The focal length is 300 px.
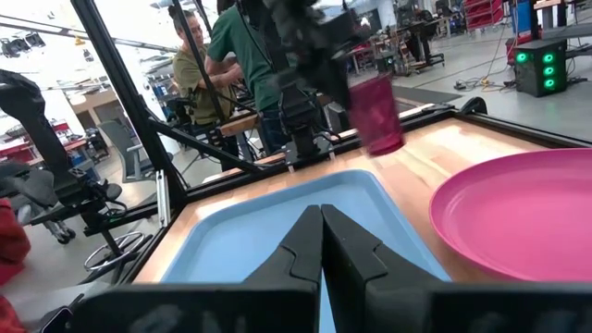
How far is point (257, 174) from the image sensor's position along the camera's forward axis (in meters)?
0.77

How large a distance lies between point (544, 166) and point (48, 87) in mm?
5404

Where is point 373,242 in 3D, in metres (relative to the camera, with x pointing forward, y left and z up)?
(0.074, -0.020, -0.019)

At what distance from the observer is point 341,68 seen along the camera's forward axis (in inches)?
17.09

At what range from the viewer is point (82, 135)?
14.405ft

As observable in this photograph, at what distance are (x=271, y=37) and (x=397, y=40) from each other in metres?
4.96

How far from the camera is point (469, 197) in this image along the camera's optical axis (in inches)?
14.83

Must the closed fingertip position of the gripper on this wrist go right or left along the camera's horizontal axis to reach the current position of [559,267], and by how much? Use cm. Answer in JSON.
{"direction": "right", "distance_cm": 22.1}

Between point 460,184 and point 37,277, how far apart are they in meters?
3.63

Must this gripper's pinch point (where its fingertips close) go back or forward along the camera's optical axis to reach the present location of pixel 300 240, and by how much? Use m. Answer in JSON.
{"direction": "back", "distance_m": 0.034}

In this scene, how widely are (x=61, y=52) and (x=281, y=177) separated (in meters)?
4.90

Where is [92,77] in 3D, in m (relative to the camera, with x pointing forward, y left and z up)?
(4.307, 2.950, 1.268)

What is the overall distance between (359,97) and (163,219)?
1.740 feet

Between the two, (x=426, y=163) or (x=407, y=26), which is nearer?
(x=426, y=163)

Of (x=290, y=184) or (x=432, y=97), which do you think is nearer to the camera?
(x=290, y=184)

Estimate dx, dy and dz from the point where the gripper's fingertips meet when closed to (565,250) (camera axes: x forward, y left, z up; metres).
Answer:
(0.164, -0.240, -0.061)

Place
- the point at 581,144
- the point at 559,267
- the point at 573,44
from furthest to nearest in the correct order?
1. the point at 573,44
2. the point at 581,144
3. the point at 559,267

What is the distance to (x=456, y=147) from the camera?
57.0 centimetres

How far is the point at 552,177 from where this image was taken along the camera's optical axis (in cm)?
36.6

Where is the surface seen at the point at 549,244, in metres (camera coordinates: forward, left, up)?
(0.284, -0.245, -0.077)

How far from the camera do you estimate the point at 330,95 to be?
0.46m

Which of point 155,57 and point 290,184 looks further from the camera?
point 155,57

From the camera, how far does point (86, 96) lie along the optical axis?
4.39 meters

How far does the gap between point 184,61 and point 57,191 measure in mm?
1509

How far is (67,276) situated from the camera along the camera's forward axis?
256.8 centimetres

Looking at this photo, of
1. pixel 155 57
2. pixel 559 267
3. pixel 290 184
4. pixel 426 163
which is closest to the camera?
pixel 559 267

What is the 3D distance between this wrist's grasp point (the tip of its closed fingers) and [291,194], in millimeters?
464
